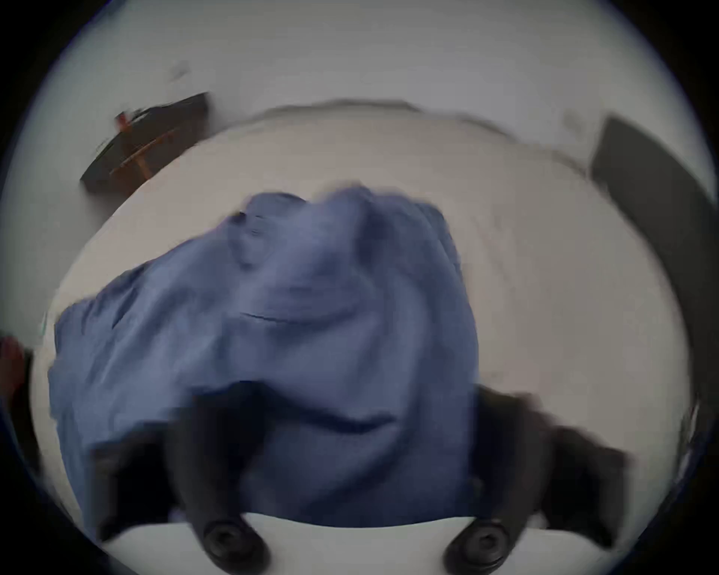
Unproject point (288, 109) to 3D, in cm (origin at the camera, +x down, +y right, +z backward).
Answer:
(-84.8, -33.9, -73.8)

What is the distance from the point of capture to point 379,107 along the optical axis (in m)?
0.690

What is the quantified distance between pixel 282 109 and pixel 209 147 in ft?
1.954

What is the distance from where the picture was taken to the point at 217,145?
416 mm

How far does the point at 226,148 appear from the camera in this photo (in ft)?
1.232

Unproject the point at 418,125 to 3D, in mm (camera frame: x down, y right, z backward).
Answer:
(-432, 155, -443)

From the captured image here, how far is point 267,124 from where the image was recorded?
1.686 ft

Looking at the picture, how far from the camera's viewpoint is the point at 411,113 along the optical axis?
0.614 m

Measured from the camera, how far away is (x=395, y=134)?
1.210 ft

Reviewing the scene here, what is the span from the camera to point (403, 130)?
396 millimetres

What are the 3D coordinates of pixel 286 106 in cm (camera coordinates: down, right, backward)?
(-90.5, -36.4, -76.4)

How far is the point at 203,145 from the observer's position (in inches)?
18.39

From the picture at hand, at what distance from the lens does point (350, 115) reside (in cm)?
52.0
